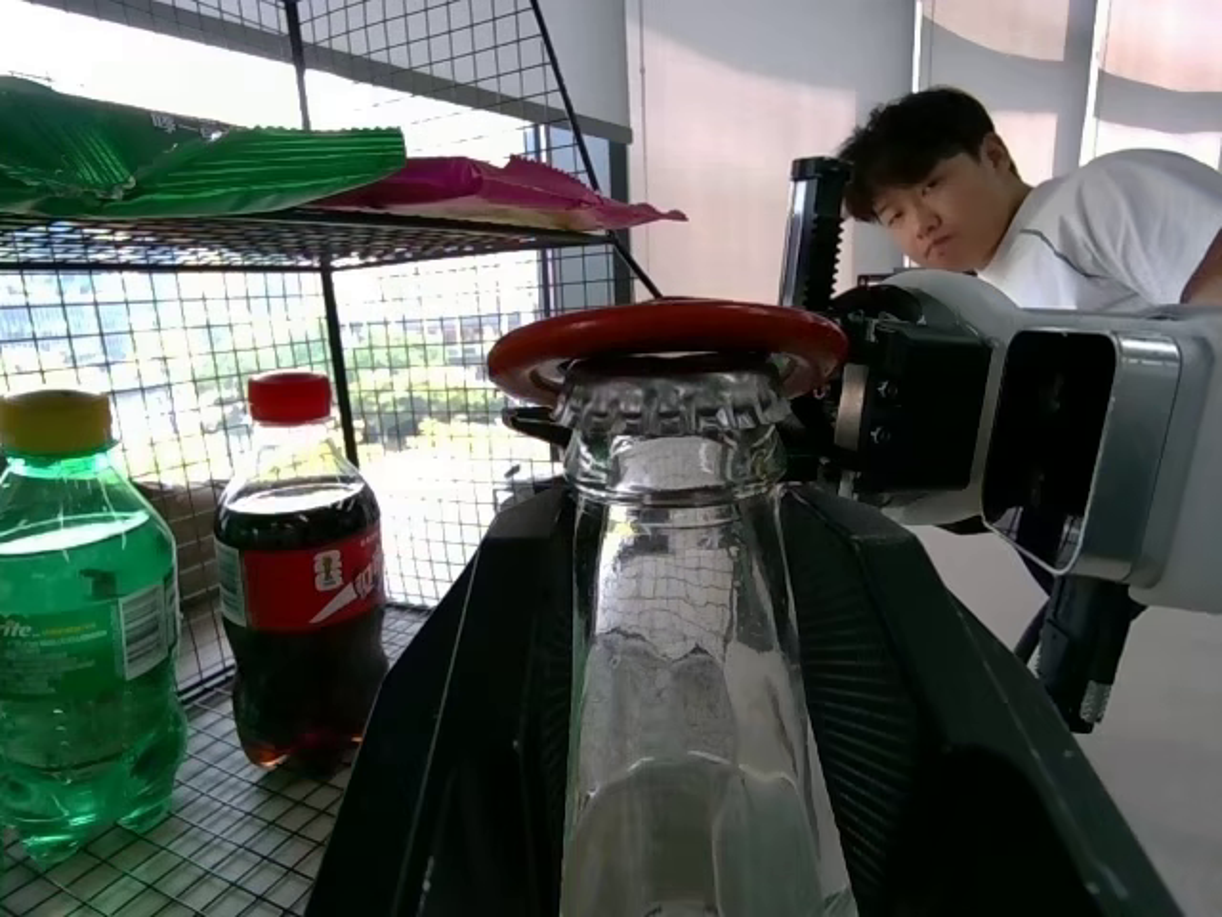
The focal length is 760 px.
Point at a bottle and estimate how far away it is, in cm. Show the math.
Position in the image: (90, 715)
Opposite edges: (92, 394), (92, 833)
Apparent size = 833 - 394 = 439 px
Actual size ≈ 15.0 cm
Depth = focal length × actual size / apparent size = 760 × 15.0 / 439 = 26.0 cm
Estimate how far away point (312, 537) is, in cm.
27.7
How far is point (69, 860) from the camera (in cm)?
25.6
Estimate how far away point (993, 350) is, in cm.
14.5
